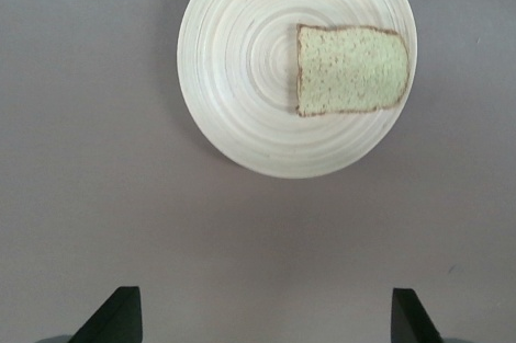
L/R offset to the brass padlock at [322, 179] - Not visible
